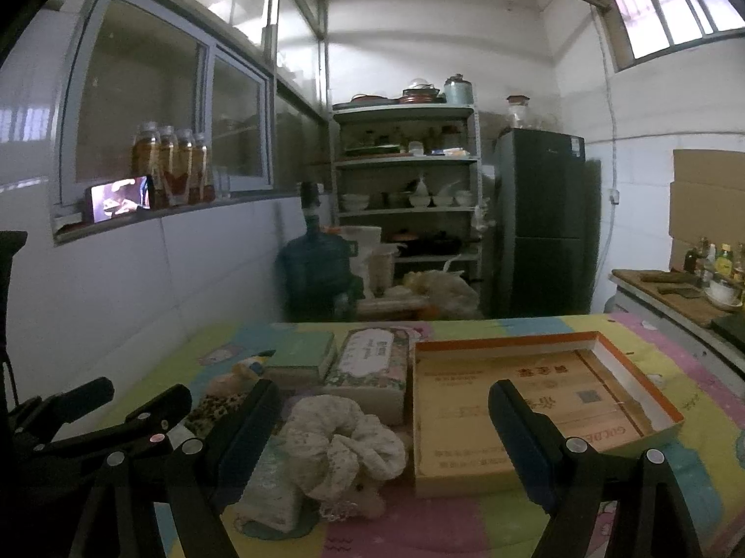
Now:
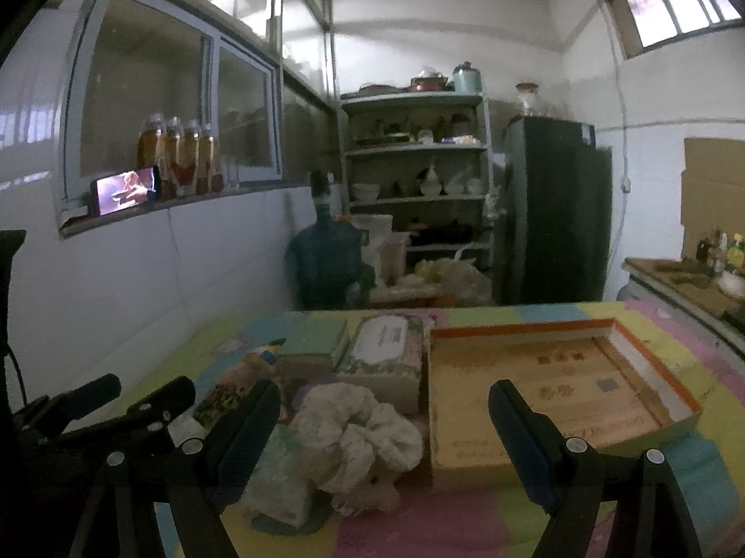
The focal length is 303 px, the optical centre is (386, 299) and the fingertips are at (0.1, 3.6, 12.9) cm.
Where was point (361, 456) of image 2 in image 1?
[347, 465]
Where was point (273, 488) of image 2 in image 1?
[262, 494]
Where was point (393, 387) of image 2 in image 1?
[377, 399]
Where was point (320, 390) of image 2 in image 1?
[307, 401]
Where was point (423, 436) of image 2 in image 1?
[406, 446]
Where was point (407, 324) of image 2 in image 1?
[392, 338]
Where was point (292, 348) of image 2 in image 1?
[281, 360]
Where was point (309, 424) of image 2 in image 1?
[297, 434]
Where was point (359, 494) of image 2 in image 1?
[345, 500]
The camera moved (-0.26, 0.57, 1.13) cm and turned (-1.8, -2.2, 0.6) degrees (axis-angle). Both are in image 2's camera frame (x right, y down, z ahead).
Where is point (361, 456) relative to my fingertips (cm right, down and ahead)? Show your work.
Match in image 1: (347, 465)
Lens distortion: too large to triangulate
Depth by eye ~ 18.2 cm
Right of the camera ~ -1.6 cm
Down from the camera ~ 10.4 cm
From the fingertips = (right, down, depth) - fingertips = (-1.6, 10.4, 18.2) - (0.1, 3.6, 12.9) = (-1.7, 6.8, 5.3) cm
Is that point where the fingertips would close? no
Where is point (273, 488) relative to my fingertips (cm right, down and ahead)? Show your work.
Match in image 1: (262, 494)
Lens distortion: too large to triangulate
Depth by eye ~ 18.6 cm
Right of the camera ~ -8.6 cm
Down from the camera ~ 14.3 cm
From the fingertips = (right, down, depth) - fingertips = (-8.6, 14.3, 18.6) - (0.1, 3.6, 12.9) = (-8.7, 10.7, 5.7) cm
Is that point where the fingertips would close? no
